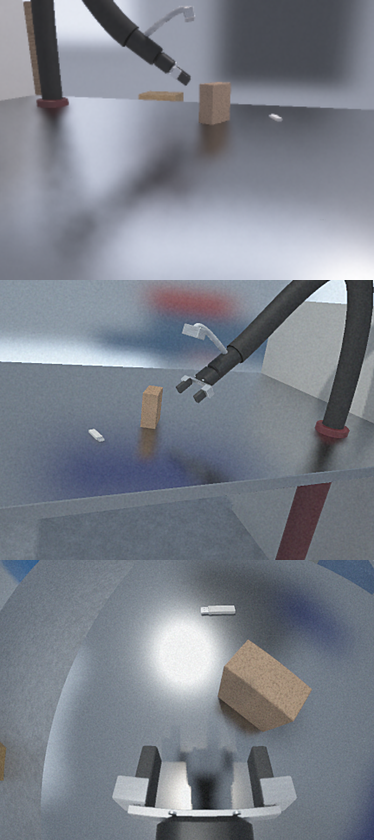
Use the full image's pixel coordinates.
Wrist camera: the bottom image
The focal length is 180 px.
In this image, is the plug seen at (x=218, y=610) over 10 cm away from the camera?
yes

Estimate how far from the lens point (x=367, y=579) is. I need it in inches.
Approximately 34 in.

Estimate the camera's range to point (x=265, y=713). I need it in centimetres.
Depth: 16 cm.

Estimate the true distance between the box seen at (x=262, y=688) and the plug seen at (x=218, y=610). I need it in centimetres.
They're about 18 cm apart.

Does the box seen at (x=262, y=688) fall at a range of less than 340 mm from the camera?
yes

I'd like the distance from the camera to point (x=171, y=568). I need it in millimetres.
It's about 314 mm away.

